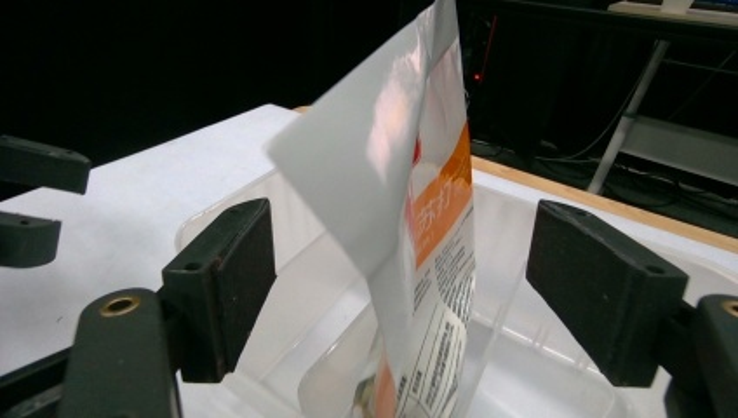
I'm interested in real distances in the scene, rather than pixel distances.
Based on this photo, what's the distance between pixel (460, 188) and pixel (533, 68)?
1623 mm
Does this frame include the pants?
nope
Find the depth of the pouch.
142 mm
